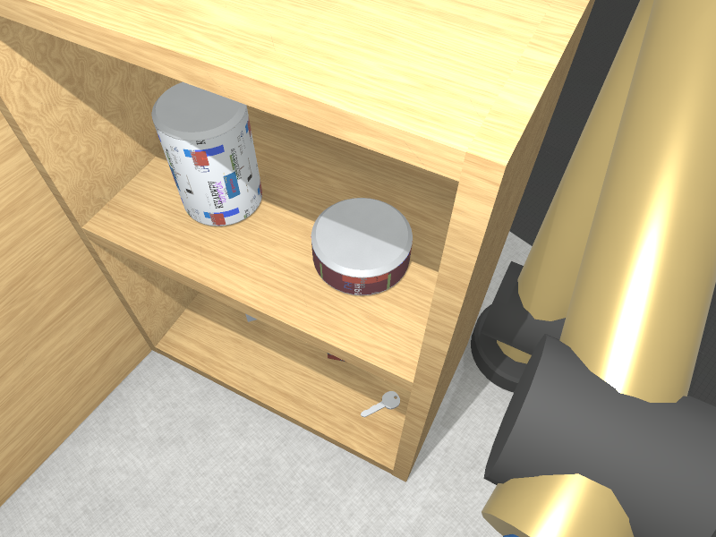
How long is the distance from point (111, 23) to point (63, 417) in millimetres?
493

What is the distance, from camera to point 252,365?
686 mm

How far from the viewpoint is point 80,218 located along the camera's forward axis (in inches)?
19.73

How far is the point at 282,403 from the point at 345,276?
0.28 meters

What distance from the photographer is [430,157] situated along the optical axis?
24.3cm

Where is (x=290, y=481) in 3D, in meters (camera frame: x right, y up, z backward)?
(-0.076, -0.238, -0.624)

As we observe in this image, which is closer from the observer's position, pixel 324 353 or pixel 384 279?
pixel 384 279

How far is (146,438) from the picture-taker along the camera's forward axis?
0.65 m

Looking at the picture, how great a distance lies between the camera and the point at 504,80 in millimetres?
260

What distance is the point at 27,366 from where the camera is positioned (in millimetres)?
541

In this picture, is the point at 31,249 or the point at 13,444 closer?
the point at 31,249

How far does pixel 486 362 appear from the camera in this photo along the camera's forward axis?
0.68m

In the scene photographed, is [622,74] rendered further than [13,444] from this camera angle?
No

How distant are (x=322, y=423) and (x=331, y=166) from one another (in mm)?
295

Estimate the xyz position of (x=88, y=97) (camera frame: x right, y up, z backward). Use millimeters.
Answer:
(-222, 141, -457)

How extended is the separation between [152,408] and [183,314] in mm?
124

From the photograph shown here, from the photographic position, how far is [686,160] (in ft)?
0.99

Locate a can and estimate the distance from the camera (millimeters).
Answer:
(208, 153), 435 millimeters
